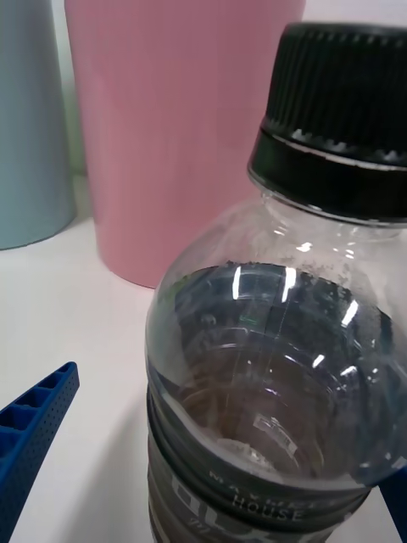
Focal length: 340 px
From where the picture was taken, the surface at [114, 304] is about 26.4 centimeters away.
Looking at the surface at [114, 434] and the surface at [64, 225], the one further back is the surface at [64, 225].
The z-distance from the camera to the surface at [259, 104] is 21.6 centimeters.
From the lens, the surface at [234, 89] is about 19.9 centimeters away.
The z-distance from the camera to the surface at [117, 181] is 23.4 centimeters.
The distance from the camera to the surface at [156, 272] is 27.3 centimeters.
